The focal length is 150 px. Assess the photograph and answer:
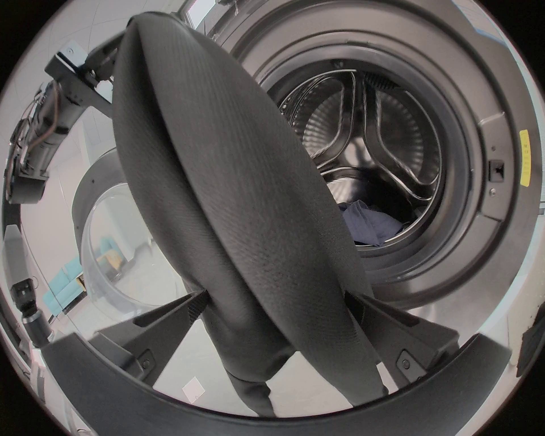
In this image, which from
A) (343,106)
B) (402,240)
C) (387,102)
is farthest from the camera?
(343,106)

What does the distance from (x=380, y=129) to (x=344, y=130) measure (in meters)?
0.096

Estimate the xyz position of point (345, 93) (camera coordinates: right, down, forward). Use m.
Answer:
(0.191, -0.328, 0.294)

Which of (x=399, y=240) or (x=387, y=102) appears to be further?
(x=387, y=102)

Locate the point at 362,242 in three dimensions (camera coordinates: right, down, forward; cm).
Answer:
(17.1, 4.9, 25.5)

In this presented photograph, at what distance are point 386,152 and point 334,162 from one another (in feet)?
0.503

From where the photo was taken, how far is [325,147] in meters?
0.402

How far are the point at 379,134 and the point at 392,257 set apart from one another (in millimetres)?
307

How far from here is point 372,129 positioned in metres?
0.296

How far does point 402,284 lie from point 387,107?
0.392m

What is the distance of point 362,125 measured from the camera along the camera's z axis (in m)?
0.306

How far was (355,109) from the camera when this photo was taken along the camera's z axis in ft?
0.978

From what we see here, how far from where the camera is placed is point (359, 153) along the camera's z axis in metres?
0.348

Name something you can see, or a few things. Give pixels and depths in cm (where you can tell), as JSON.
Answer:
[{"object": "garment", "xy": [238, 187]}, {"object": "drum", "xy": [370, 142], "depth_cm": 31.3}]

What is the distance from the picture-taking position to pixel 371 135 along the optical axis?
0.304 meters

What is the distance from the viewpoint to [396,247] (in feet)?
0.619

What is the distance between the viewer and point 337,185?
1.460 feet
